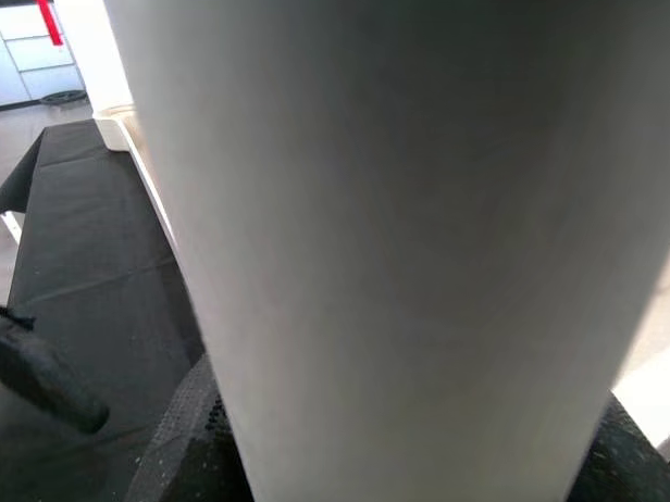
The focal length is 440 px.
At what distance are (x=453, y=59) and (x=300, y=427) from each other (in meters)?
0.046

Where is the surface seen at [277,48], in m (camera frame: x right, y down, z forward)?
(-0.005, -0.017, 0.037)

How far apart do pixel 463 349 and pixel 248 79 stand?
34 mm

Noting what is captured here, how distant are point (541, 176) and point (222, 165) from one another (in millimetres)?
30

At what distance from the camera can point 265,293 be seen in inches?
1.91

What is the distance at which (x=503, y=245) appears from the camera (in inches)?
1.65

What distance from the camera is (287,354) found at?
0.052 meters

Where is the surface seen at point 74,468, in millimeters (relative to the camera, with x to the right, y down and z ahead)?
(-141, 118, 244)

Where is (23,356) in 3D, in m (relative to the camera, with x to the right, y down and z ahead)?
(-0.117, 0.040, 0.168)

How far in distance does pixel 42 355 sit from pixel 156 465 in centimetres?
14.3

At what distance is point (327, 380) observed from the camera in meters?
0.052

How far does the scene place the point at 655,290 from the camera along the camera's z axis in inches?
2.07

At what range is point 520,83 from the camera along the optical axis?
3.6 centimetres

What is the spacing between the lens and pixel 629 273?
0.154 ft

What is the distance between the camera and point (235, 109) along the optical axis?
0.040 meters

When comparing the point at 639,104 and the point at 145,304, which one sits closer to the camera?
the point at 639,104

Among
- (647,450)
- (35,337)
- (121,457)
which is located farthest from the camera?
(121,457)

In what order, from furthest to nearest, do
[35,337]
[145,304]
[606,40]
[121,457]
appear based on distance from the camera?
1. [145,304]
2. [121,457]
3. [35,337]
4. [606,40]

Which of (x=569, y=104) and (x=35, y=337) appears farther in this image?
(x=35, y=337)

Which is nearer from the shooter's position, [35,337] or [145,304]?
[35,337]

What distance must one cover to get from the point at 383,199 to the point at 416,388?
0.023 metres

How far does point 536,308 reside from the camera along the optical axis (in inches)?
1.80

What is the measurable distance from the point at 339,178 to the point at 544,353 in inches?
1.18
